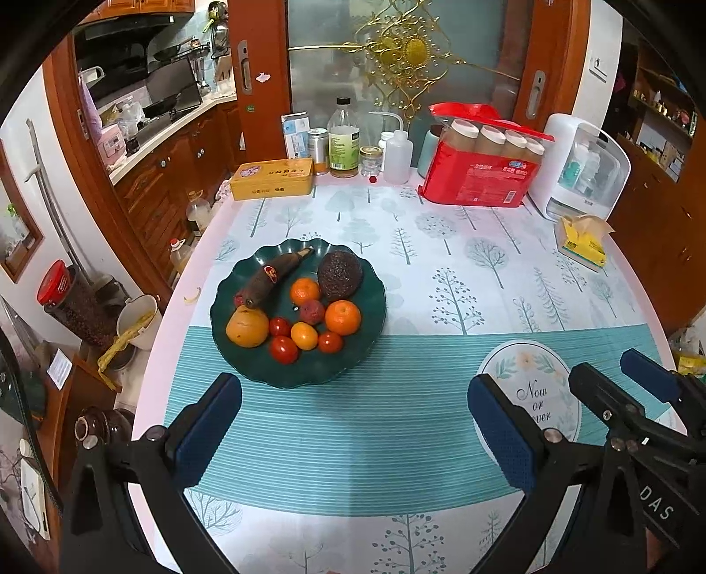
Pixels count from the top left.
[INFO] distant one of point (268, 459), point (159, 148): point (159, 148)
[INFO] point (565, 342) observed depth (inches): 13.7
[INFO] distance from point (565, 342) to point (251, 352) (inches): 19.0
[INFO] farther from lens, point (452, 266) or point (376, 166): point (376, 166)
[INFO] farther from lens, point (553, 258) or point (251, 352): point (553, 258)
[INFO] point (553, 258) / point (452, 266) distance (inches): 10.7
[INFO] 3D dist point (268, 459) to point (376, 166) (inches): 24.3
